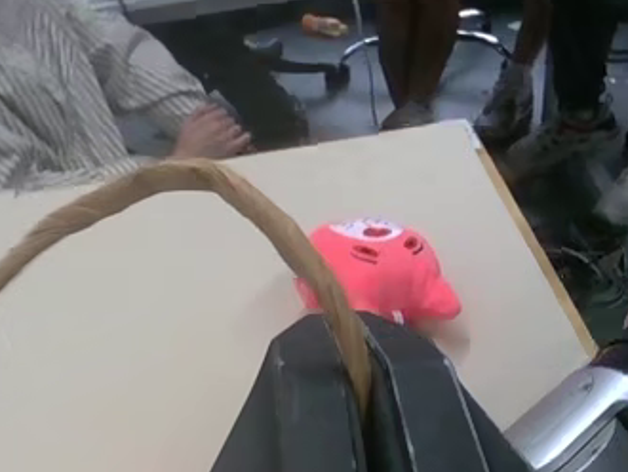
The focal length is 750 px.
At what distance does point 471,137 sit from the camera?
0.666 m

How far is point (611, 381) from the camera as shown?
25.4cm

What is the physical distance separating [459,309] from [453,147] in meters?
0.239

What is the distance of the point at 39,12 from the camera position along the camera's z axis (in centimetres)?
102.5

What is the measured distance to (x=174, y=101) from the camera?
111.9cm

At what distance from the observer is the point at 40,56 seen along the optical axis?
1.024 meters

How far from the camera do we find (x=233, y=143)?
113.1 centimetres

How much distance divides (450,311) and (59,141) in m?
0.774

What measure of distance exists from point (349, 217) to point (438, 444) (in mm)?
527

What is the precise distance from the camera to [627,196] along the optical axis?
5.104 feet

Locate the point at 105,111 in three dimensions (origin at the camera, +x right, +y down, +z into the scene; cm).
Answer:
(-31.1, -18.5, 111.0)

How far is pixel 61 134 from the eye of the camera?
1.061 m

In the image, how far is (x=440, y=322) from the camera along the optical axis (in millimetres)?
483

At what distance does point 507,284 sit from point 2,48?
30.43 inches

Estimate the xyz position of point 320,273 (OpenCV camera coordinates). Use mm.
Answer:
(1, 4, 84)

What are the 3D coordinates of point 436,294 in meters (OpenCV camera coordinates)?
(0.071, 0.035, 0.450)
